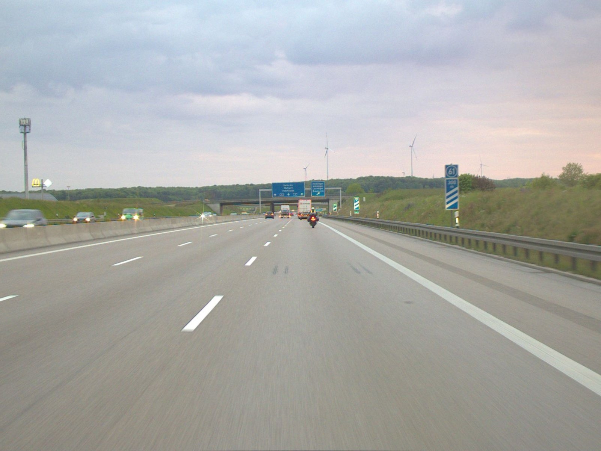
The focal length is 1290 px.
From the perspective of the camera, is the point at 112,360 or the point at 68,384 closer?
the point at 68,384

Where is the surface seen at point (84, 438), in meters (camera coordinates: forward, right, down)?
(8.37, -1.40, 1.38)

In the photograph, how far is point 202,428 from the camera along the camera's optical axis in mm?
8701

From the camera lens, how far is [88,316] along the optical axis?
57.0ft

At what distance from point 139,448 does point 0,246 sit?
33274mm

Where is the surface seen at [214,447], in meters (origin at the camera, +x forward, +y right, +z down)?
(8.06, -0.54, 1.38)

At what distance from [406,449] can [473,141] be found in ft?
180

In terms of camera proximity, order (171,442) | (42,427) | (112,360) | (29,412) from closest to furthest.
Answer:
(171,442) < (42,427) < (29,412) < (112,360)

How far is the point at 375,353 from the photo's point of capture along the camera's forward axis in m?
13.2

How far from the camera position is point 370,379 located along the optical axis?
11195 millimetres

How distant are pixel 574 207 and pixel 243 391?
38.4 metres

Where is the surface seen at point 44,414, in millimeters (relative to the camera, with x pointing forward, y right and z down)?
(9305, -1852, 1358)

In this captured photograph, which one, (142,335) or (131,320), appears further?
(131,320)

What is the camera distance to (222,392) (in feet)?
33.9

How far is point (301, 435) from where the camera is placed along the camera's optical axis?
8.41m

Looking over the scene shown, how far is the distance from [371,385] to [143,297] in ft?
35.3

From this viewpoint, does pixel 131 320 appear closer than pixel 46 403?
No

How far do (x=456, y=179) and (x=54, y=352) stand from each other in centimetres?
4965

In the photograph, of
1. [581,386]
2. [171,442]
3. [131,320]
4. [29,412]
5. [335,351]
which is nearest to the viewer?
[171,442]

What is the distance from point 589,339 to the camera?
14585mm

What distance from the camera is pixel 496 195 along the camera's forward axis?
7153cm

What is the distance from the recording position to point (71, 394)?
34.0 ft

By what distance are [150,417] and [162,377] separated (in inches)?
85.0
